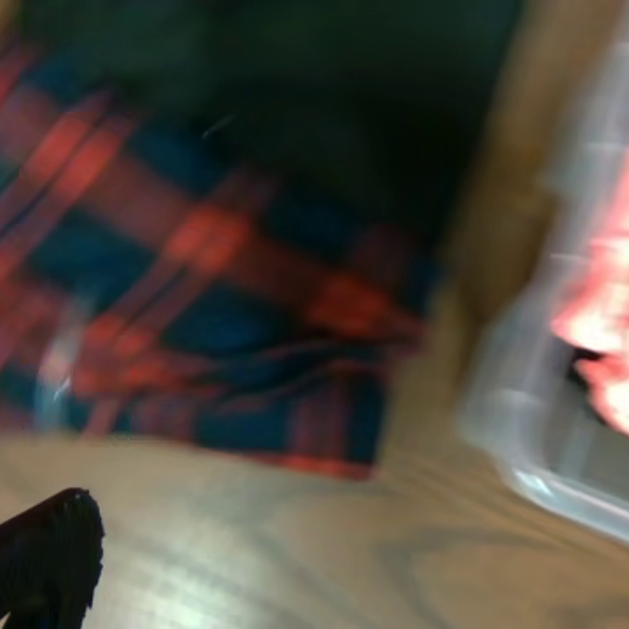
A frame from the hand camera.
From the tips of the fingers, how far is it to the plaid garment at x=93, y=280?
Around 0.235 m.
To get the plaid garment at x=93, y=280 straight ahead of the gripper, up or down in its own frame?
Down.
